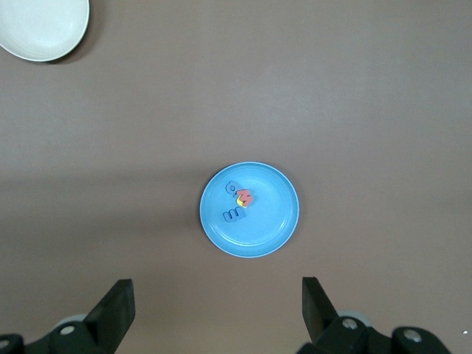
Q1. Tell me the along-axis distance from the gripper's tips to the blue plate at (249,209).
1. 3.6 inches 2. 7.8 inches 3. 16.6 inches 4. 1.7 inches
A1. 3. 16.6 inches

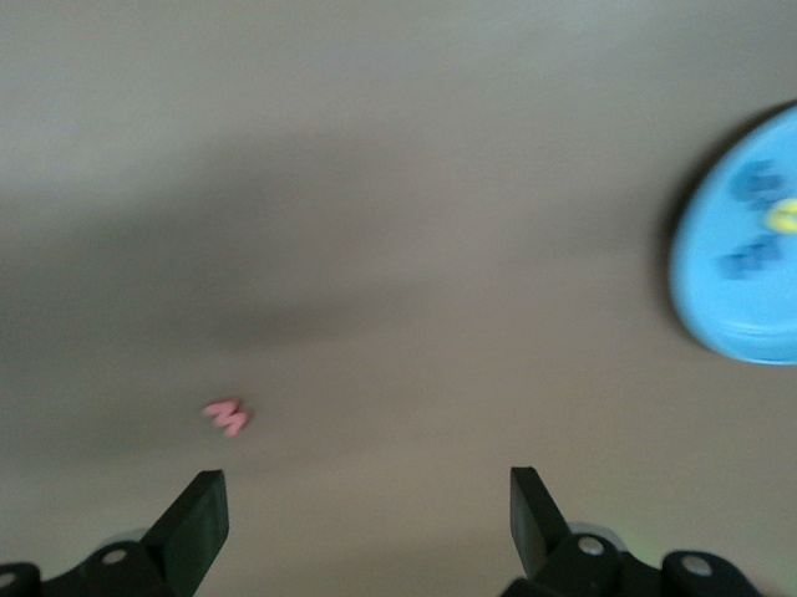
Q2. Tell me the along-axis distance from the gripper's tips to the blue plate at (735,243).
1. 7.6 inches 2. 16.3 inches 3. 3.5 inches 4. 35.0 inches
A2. 1. 7.6 inches

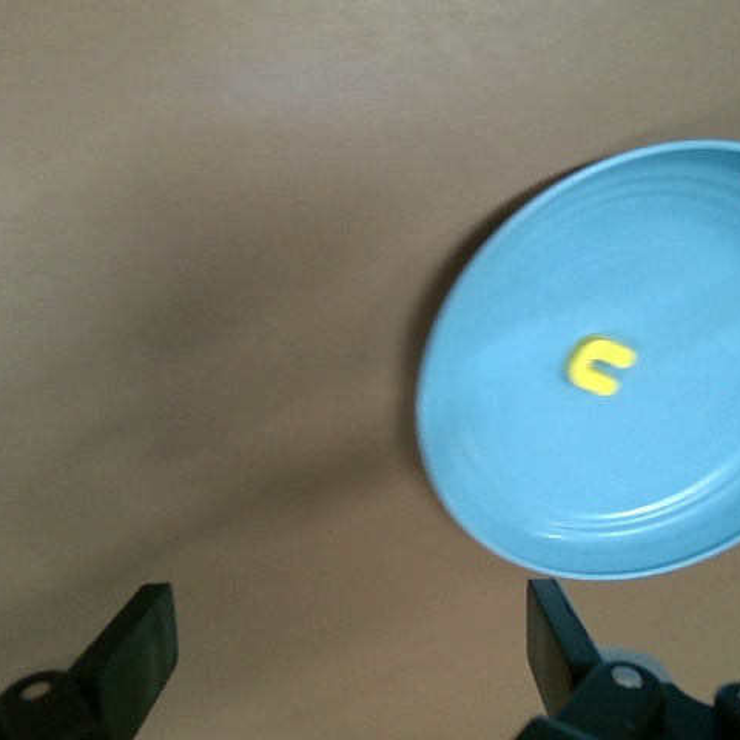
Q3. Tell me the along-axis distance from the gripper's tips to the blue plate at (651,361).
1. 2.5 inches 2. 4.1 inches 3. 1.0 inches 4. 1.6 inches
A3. 2. 4.1 inches

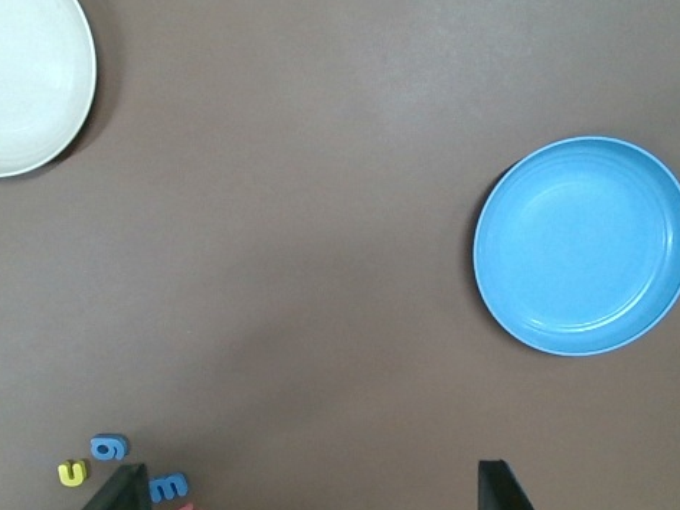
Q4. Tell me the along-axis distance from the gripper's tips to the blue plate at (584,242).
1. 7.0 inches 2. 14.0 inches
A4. 2. 14.0 inches

